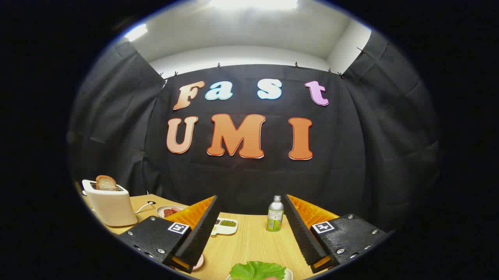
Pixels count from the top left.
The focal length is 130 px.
Query: Tell me how far into the scene the spot at pixel [196, 181] sits, measured from the camera. Roughly is fine. Spell it out.
Result: Eighty-one centimetres.
Query: Distance, the spot at pixel [274, 87] to the small green-labelled bottle at [275, 214]? Roughly is fine. Spell it out.
Result: Ninety-seven centimetres.
Query: Estimate depth: the spot at pixel [215, 64]. Roughly is fine. Spell it out.
Result: One hundred nine centimetres.
Query: camera to the spot at pixel [198, 215] distance pls
Roughly is fine. Spell it out.
Result: Nine centimetres.
Query: What's farther from the viewpoint: the small green-labelled bottle at [275, 214] or the spot at pixel [274, 87]?
Result: The spot at pixel [274, 87].
Query: What is the true 3D distance from the spot at pixel [196, 181] to the spot at pixel [198, 215]? Roughly is fine. Spell it out.
Result: Eighty-three centimetres.
Query: Measured from the camera, is the spot at pixel [227, 51] farther than the spot at pixel [220, 163]? Yes or no?
Result: Yes.
